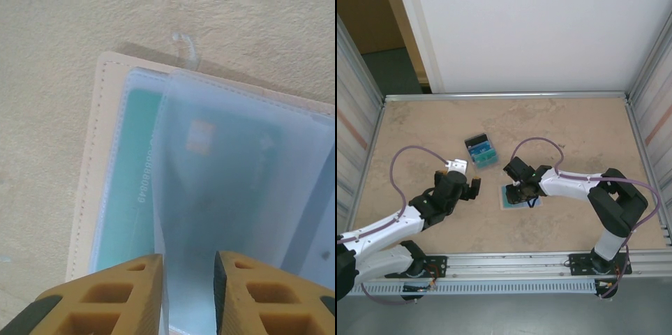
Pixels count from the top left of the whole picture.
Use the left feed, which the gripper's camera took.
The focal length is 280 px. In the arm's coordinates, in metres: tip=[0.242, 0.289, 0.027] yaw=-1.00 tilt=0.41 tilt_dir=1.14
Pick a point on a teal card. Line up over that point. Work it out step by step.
Teal card: pixel (129, 189)
Where the gripper would land: (195, 255)
Error right in the picture ≈ -0.027 m
Error up in the picture ≈ 0.023 m
Picture right, in the arm's axes = (cos(yaw), sin(yaw)) = (cos(-1.00), sin(-1.00)) = (0.540, -0.841)
Picture up, in the arm's axes = (-sin(yaw), cos(yaw)) = (0.841, 0.540)
Move = error right * picture right + error up * picture up = -0.027 * (0.540, -0.841) + 0.023 * (0.841, 0.540) = (0.005, 0.035) m
New position = tip + move = (0.242, 0.289) + (0.005, 0.035) = (0.247, 0.324) m
Distance to move = sqrt(0.005^2 + 0.035^2) = 0.035 m
Lined up before the move (within 0.02 m)? 0.035 >= 0.02, so no
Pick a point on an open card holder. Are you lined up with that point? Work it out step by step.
Open card holder: pixel (82, 210)
Where the gripper would land: (195, 255)
Error right in the picture ≈ -0.052 m
Error up in the picture ≈ 0.012 m
Picture right, in the arm's axes = (cos(yaw), sin(yaw)) = (cos(-1.00), sin(-1.00)) = (0.540, -0.841)
Picture up, in the arm's axes = (-sin(yaw), cos(yaw)) = (0.841, 0.540)
Move = error right * picture right + error up * picture up = -0.052 * (0.540, -0.841) + 0.012 * (0.841, 0.540) = (-0.018, 0.050) m
New position = tip + move = (0.242, 0.289) + (-0.018, 0.050) = (0.224, 0.339) m
Distance to move = sqrt((-0.018)^2 + 0.050^2) = 0.053 m
Lined up (within 0.02 m)? 0.053 >= 0.02, so no
